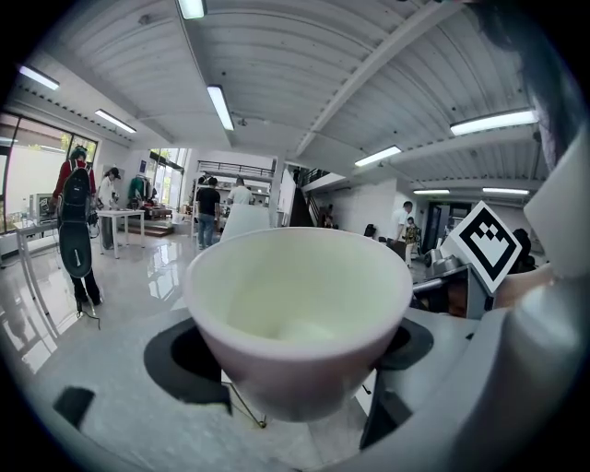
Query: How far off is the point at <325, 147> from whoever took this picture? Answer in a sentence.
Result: In this image, the depth of the point at <325, 147> is roughly 316.8 cm.
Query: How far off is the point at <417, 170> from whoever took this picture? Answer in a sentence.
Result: In this image, the depth of the point at <417, 170> is roughly 290.4 cm.
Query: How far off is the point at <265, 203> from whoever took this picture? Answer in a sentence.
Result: In this image, the depth of the point at <265, 203> is roughly 385.8 cm.
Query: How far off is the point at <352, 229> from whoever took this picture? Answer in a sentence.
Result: In this image, the depth of the point at <352, 229> is roughly 549.0 cm.
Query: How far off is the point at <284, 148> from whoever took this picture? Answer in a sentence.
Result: In this image, the depth of the point at <284, 148> is roughly 361.6 cm.
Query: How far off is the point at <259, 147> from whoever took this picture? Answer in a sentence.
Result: In this image, the depth of the point at <259, 147> is roughly 350.9 cm.
